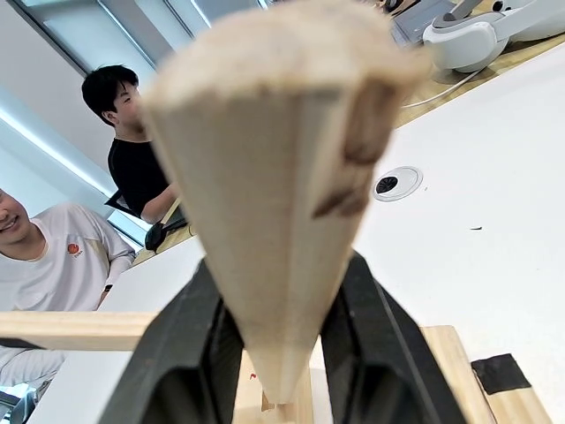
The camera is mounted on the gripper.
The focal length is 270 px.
Comparing the spot at pixel column 534, row 106 and the spot at pixel column 503, row 314, the more distant object is the spot at pixel column 534, row 106.
From the lens, the spot at pixel column 433, row 170 is about thirty centimetres away.
A straight line from the spot at pixel column 463, row 273 to the spot at pixel column 534, row 106 would be twenty-one centimetres long.
Compared with the spot at pixel column 454, row 198, the spot at pixel column 25, row 247 is farther from the lens by fifty-nine centimetres.
From the look of it, the spot at pixel column 117, row 240 is one hundred seven centimetres from the camera.
The spot at pixel column 463, row 273 is at a depth of twenty-one centimetres.
